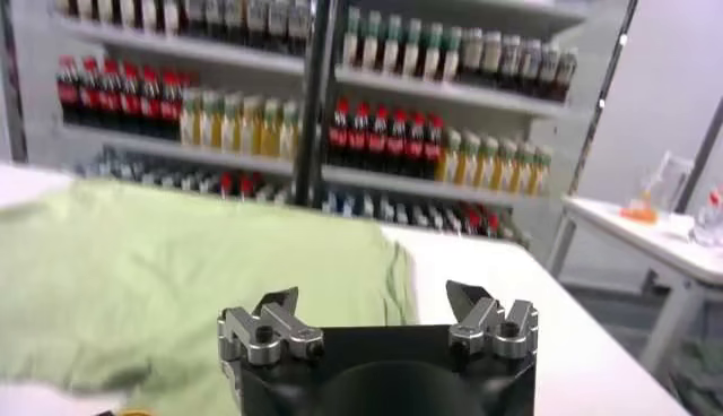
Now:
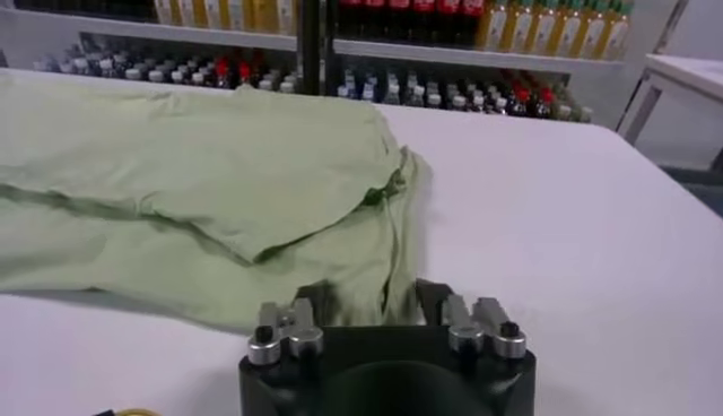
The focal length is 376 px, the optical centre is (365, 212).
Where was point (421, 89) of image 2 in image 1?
[392, 211]
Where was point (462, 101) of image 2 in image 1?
[425, 223]
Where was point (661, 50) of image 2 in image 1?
[574, 193]
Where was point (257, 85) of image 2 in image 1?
[254, 195]
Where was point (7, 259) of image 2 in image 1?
[139, 294]
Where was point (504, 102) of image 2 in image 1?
[459, 225]
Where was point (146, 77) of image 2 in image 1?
[158, 182]
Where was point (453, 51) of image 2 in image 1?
[417, 183]
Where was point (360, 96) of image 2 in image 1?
[341, 212]
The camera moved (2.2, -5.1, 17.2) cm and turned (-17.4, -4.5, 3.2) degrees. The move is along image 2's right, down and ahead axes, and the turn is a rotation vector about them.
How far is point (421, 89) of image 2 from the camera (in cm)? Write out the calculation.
Match in image 1: (392, 211)
Lens distortion: small
Without the rotation = (392, 211) rotated by (17.4, 4.5, -3.2) degrees = (421, 90)
Disparity in y = 90 − 89 = 1 px, too small to triangulate
Depth by eye ≈ 118.3 cm
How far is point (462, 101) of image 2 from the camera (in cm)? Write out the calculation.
Match in image 1: (425, 223)
Lens distortion: small
Without the rotation = (425, 223) rotated by (17.4, 4.5, -3.2) degrees = (456, 101)
Disparity in x = 456 − 462 = -6 px, too small to triangulate
Depth by eye ≈ 119.6 cm
